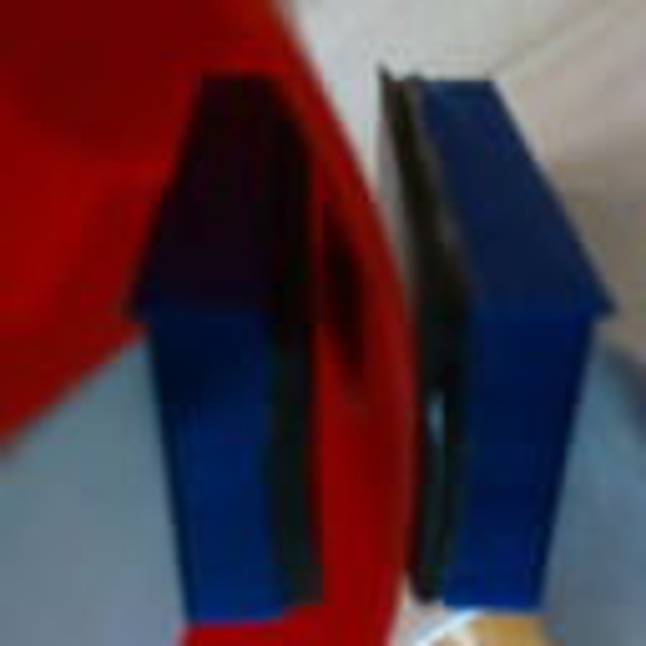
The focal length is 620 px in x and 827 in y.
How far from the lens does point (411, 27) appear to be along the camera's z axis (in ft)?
0.387

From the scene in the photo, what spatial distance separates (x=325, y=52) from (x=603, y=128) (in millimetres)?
60

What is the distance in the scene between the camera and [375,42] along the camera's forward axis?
118 millimetres

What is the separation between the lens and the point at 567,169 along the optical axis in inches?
5.31

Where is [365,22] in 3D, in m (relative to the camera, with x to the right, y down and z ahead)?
(0.008, -0.042, 0.117)

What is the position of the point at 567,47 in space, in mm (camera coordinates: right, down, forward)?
(47, -40, 122)

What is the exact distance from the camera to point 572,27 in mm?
121

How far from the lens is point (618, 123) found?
0.131m

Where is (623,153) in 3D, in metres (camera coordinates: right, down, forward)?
(0.064, -0.027, 0.134)

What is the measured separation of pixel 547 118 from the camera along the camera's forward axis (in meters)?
0.129

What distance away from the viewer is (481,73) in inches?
4.85

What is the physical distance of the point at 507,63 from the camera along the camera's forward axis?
0.402ft

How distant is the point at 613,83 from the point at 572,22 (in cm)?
1.4

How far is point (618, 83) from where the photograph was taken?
0.127 m
